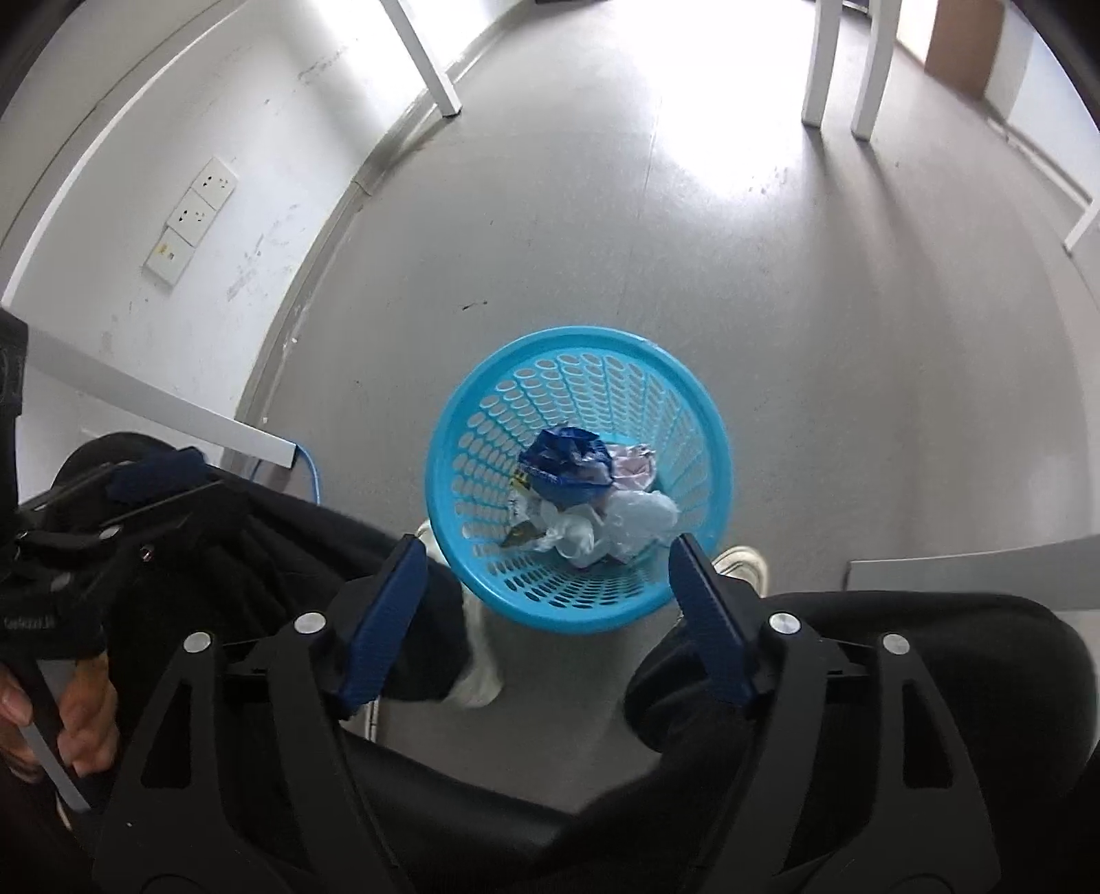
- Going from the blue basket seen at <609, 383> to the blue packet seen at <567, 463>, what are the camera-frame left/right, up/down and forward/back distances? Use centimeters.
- left: 4.2 cm; down: 8.5 cm; forward: 3.5 cm
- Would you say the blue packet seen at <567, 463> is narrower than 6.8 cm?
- nope
